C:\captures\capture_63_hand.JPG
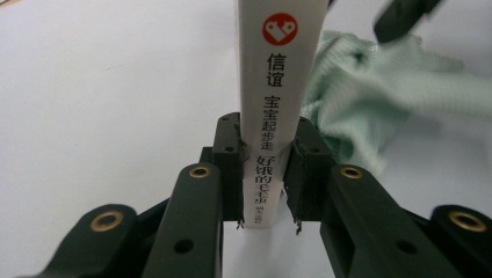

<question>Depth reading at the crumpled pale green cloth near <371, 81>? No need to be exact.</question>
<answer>0.14 m</answer>
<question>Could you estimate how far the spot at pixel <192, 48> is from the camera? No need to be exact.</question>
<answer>0.25 m</answer>
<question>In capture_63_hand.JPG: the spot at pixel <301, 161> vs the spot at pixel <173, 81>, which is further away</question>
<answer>The spot at pixel <173, 81></answer>
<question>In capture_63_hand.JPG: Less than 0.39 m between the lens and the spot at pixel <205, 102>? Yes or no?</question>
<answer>Yes</answer>
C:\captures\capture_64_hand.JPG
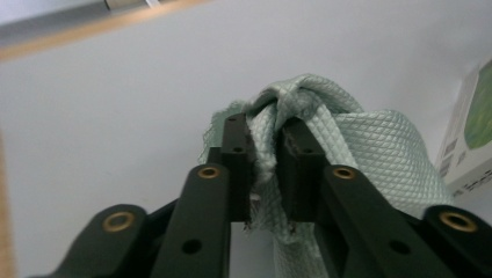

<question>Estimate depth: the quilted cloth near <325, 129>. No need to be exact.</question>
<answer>0.12 m</answer>
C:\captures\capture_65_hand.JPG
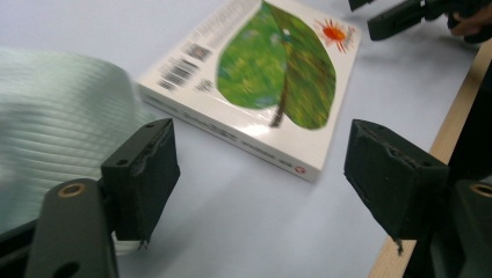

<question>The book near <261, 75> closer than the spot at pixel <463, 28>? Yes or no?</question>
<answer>Yes</answer>
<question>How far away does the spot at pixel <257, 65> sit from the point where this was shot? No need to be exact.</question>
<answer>0.19 m</answer>
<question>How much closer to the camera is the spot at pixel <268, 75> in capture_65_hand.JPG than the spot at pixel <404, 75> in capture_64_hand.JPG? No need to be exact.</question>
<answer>0.12 m</answer>
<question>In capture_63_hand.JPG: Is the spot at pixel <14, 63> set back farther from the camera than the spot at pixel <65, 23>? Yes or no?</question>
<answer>No</answer>
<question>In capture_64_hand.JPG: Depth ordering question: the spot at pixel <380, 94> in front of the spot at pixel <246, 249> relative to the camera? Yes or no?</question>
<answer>No</answer>
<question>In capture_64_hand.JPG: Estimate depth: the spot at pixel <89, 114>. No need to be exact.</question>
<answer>0.27 m</answer>
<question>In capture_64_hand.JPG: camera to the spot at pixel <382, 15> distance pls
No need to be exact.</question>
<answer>0.38 m</answer>
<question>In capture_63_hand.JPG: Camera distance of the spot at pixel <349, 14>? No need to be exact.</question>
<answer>0.28 m</answer>
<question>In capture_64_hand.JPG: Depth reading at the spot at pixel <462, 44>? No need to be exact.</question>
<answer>0.34 m</answer>
